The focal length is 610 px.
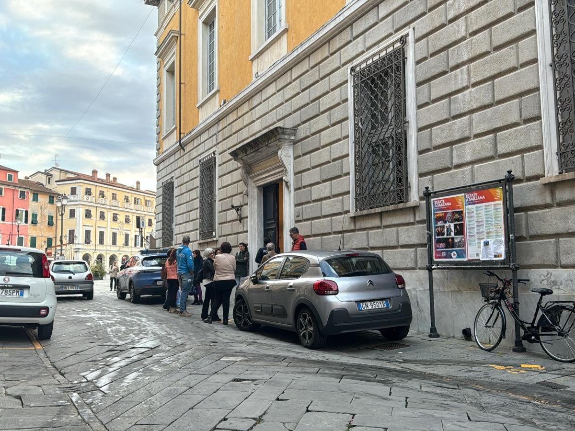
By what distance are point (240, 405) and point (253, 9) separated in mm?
14375

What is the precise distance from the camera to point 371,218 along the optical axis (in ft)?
38.8

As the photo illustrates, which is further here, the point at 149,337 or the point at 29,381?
the point at 149,337

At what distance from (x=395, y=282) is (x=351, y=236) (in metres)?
3.33

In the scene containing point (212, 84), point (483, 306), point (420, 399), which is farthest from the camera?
point (212, 84)

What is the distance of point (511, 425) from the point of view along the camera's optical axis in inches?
185

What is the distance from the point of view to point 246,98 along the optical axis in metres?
17.7

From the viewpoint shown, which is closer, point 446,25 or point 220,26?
point 446,25

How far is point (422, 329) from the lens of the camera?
10356 millimetres

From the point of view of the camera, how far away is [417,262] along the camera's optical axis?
10.5 m

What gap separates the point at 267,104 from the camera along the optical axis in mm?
16478

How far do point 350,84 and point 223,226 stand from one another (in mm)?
7669

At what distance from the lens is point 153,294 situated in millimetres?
18145

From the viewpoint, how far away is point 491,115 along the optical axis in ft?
30.4

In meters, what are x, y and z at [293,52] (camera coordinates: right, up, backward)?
(0.15, 3.95, -14.77)

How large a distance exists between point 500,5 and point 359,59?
3.65 metres

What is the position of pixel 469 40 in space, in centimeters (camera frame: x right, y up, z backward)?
(286, 275, -975)

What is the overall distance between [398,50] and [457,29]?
1520 millimetres

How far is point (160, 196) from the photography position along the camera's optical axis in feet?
84.8

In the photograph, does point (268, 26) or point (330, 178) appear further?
point (268, 26)

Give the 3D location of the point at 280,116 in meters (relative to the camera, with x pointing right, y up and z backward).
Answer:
(-0.18, 2.56, -15.68)

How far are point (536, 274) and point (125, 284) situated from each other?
48.5 ft

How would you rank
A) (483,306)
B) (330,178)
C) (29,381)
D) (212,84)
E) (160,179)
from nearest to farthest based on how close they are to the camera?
(29,381) → (483,306) → (330,178) → (212,84) → (160,179)
